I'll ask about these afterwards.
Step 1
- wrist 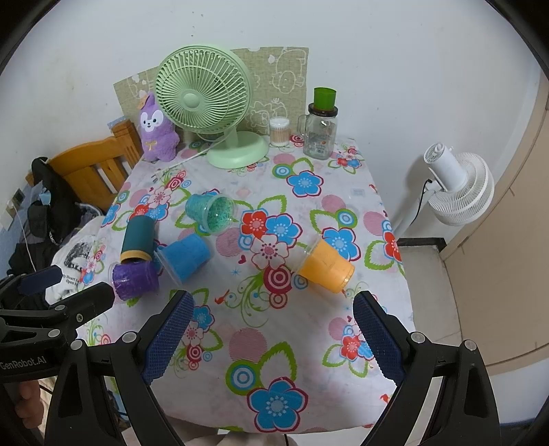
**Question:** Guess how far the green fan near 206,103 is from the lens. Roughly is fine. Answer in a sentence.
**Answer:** I'd say 330 millimetres.

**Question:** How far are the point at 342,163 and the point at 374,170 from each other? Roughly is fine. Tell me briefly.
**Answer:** 291 millimetres

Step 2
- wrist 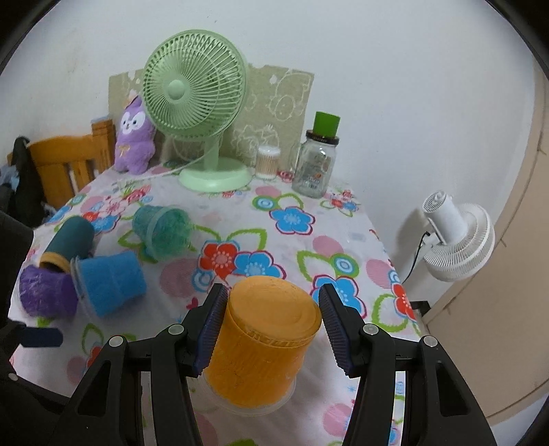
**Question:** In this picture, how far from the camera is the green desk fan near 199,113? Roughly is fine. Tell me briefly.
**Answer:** Approximately 287 millimetres.

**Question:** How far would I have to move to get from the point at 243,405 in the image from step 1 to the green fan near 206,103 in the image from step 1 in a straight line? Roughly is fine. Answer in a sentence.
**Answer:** The distance is about 515 millimetres.

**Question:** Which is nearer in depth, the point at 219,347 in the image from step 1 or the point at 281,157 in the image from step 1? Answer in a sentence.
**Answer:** The point at 219,347 in the image from step 1 is the nearer one.

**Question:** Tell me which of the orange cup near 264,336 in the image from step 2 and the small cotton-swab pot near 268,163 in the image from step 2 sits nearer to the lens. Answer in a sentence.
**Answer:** The orange cup sits closer.

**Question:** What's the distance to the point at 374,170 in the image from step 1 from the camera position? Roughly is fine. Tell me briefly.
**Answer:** Somewhere near 720 millimetres.

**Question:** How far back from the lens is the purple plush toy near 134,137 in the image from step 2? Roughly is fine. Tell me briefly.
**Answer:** Around 405 millimetres.

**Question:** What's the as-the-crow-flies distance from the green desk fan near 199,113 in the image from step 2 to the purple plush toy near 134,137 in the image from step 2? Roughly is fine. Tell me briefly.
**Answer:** Looks like 260 millimetres.

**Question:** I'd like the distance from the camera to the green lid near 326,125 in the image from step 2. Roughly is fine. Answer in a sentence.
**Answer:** The depth is 374 millimetres.

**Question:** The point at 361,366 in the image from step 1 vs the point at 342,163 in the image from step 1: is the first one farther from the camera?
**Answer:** no

